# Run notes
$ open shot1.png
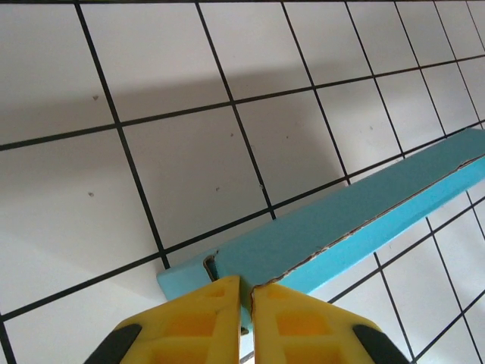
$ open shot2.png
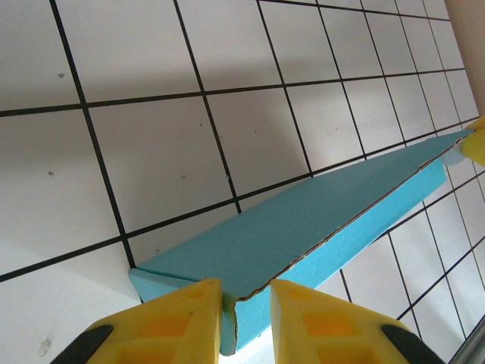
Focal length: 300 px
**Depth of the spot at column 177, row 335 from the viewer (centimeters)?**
6.8 centimetres

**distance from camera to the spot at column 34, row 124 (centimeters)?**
19.9 centimetres

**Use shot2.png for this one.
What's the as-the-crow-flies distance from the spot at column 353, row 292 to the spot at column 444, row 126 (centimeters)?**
35.6 centimetres

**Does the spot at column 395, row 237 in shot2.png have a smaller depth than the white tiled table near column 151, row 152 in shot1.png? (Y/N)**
N

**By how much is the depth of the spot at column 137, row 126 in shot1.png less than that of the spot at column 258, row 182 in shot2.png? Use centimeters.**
5.9 centimetres

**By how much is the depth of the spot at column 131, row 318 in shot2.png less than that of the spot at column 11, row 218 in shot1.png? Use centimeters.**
11.7 centimetres

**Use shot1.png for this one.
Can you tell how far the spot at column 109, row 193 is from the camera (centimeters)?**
21.1 centimetres

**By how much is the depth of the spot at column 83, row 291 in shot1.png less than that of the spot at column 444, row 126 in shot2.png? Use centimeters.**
31.0 centimetres

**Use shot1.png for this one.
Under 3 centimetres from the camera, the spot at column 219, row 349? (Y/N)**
N

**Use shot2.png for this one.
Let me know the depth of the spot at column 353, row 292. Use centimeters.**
32.8 centimetres

